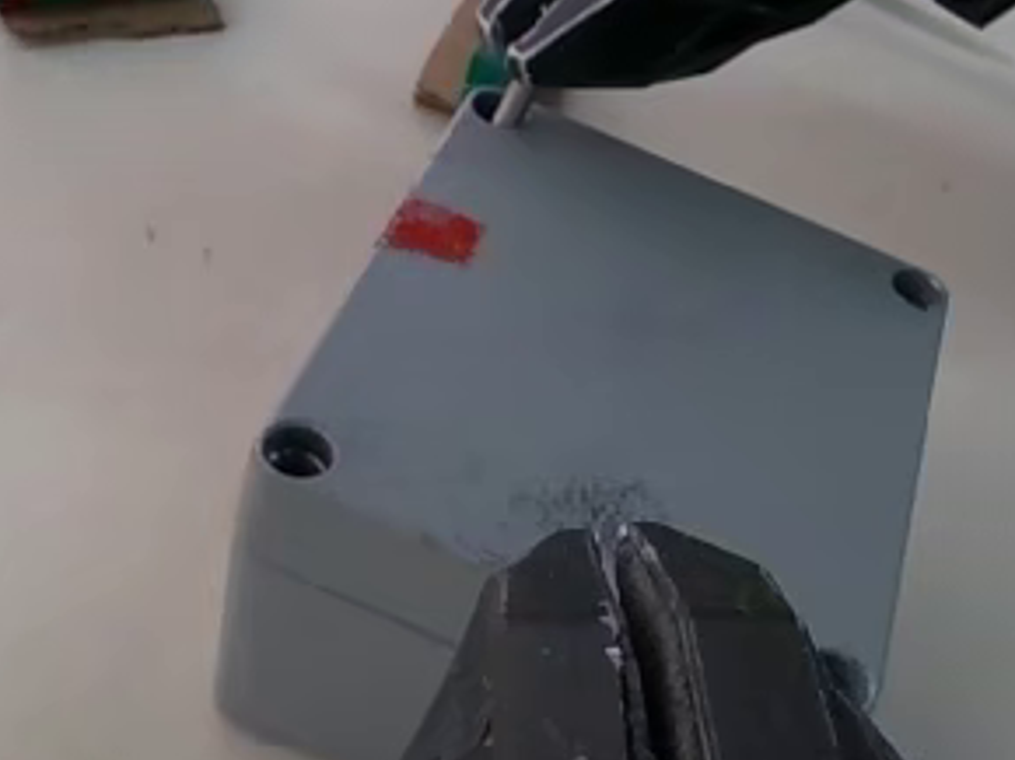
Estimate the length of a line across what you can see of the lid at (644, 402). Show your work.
Real size: about 7.5 cm
Edges: (323, 344), (919, 452)
Apparent size = sqrt((919 - 323)^2 + (452 - 344)^2) = 606 px
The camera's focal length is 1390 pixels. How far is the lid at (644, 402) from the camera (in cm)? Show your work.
Depth = focal length * real size / apparent size = 1390 * 7.5 / 606 = 17.2 cm
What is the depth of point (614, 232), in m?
0.19
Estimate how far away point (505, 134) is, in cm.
19.2
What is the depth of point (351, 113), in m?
0.27
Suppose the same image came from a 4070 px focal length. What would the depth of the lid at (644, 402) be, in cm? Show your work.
Depth = focal length * real size / apparent size = 4070 * 7.5 / 606 = 50.4 cm
